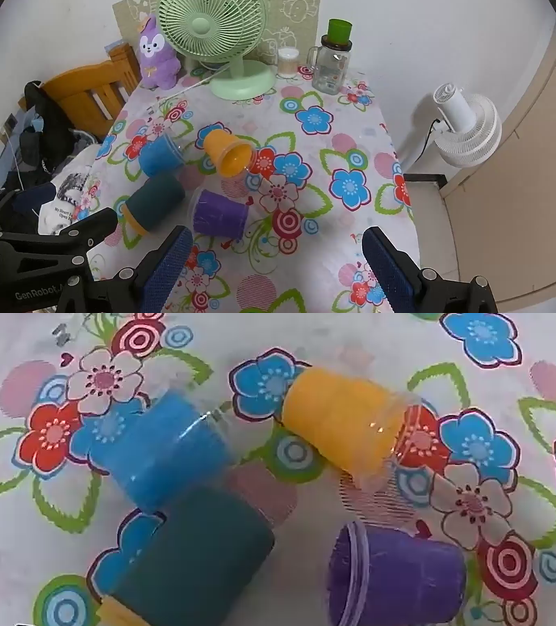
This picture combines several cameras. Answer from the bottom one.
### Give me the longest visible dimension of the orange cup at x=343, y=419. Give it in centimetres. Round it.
9 centimeters.

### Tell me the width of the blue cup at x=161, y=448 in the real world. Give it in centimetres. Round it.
8 centimeters.

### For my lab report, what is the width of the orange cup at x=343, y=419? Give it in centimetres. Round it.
6 centimeters.

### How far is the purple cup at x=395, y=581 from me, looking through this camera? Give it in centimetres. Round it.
26 centimeters.

